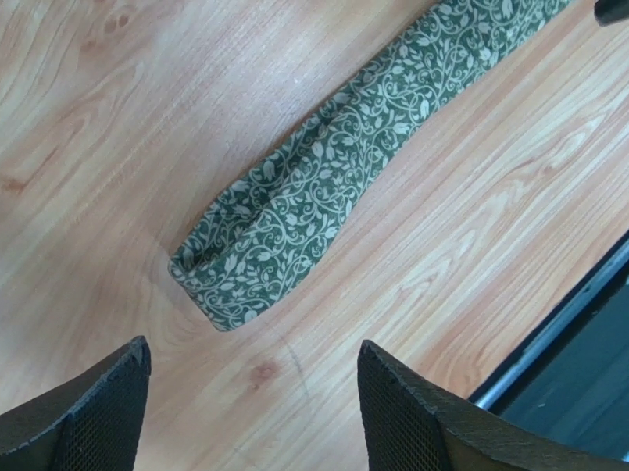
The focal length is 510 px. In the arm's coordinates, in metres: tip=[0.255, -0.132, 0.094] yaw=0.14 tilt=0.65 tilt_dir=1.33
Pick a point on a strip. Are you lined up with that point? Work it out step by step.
Strip: at (252, 248)
Spot straight below the gripper: (216, 299)
Error right in the picture ≈ 0.013 m
Error up in the picture ≈ 0.020 m
Picture right, in the arm's axes = (cos(yaw), sin(yaw)) = (cos(0.14), sin(0.14)) = (0.990, 0.140)
Picture up, in the arm's axes = (-sin(yaw), cos(yaw)) = (-0.140, 0.990)
Move = error right * picture right + error up * picture up = 0.013 * (0.990, 0.140) + 0.020 * (-0.140, 0.990) = (0.010, 0.022) m
Goal = tip + move = (0.255, -0.132) + (0.010, 0.022) = (0.265, -0.110) m
Length of the move = sqrt(0.010^2 + 0.022^2) = 0.024 m
Lined up (within 0.02 m)? 0.024 >= 0.02, so no
